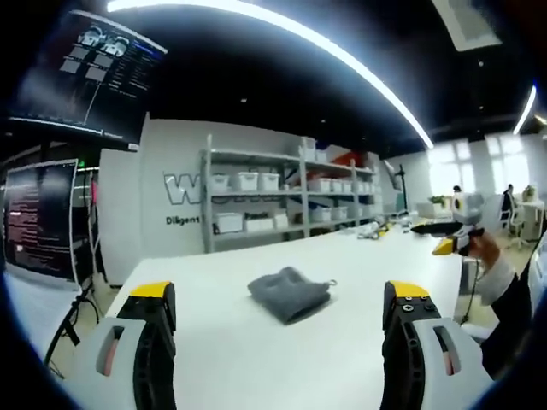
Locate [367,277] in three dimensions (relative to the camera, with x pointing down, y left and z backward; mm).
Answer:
(261, -321, -552)

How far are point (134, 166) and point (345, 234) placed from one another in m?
2.733

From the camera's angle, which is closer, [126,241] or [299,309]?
[299,309]

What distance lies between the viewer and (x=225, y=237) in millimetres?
2285

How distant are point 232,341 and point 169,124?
3.116 meters

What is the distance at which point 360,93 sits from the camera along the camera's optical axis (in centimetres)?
243.8

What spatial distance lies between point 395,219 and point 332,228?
7.280 ft

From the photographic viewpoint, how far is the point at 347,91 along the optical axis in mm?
2413

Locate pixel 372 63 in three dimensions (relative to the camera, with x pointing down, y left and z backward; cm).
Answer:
(-203.3, -138.0, -175.6)

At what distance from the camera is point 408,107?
2.649 meters

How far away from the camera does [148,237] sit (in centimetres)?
213.3

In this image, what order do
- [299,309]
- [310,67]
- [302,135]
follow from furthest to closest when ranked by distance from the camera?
[302,135] > [310,67] > [299,309]

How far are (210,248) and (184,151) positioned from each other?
1593 millimetres

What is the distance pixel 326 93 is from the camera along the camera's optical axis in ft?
8.109

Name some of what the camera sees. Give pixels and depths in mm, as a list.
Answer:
- white bench (342, 256): 853 mm
- towel (289, 295): 410 mm

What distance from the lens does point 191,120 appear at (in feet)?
8.570

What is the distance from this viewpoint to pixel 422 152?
4.437 m

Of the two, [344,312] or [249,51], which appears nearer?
[344,312]
